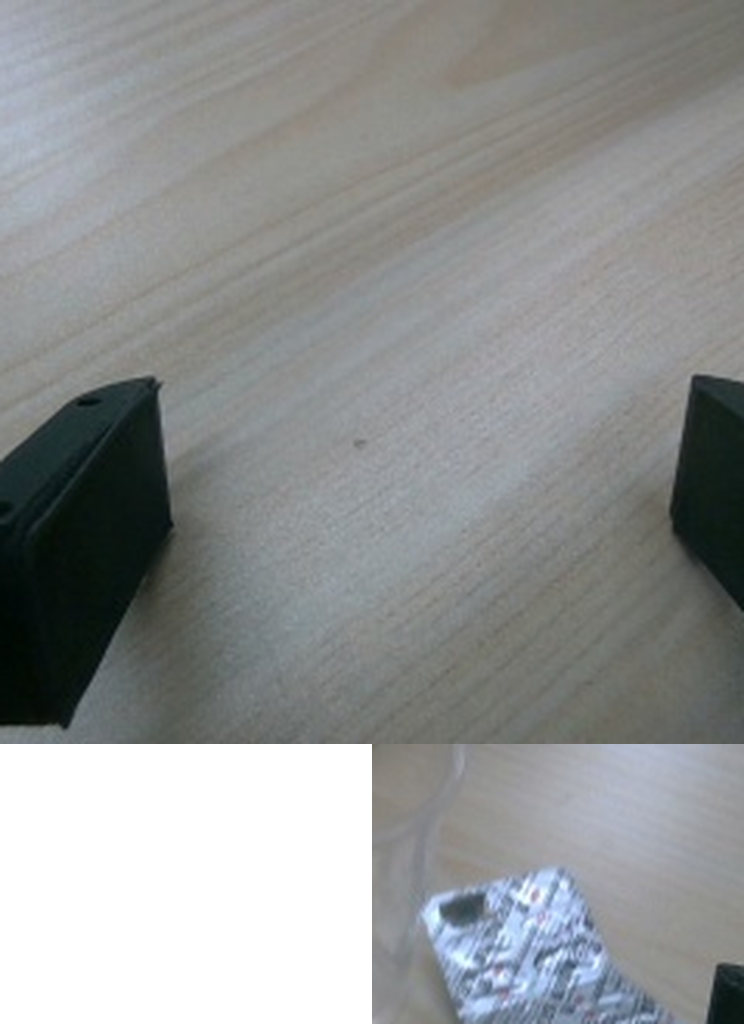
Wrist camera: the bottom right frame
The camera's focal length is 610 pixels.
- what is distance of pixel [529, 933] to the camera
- 20.4cm
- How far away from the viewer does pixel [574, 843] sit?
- 26.1cm
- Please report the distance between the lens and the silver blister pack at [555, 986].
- 19.6cm
